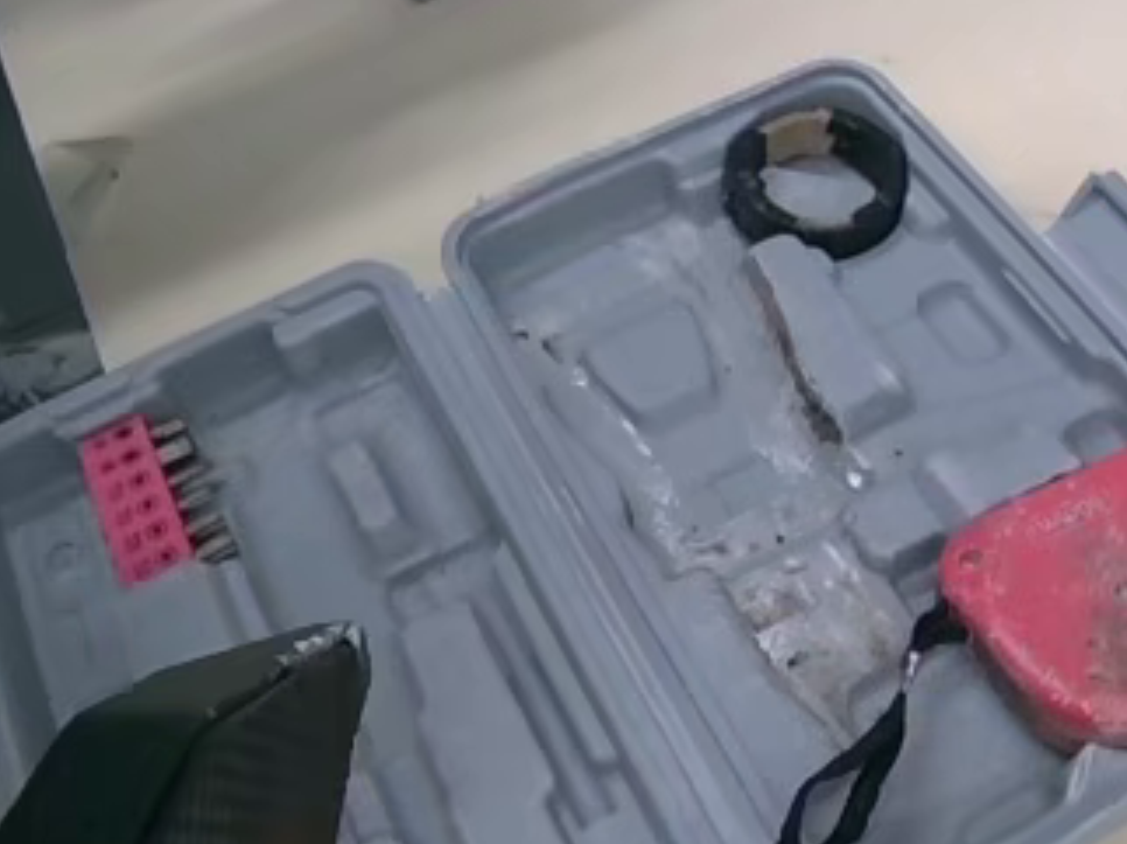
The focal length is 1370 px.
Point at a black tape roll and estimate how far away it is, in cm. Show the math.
Pixel: (820, 131)
Edge pixels: (727, 171), (904, 193)
Apparent size = √((904 − 727)² + (193 − 171)²) = 178 px
True size ≈ 4.4 cm
Depth = focal length × true size / apparent size = 1370 × 4.4 / 178 = 33.9 cm
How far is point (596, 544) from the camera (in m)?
0.298
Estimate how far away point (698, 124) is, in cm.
35.0
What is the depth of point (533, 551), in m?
0.293
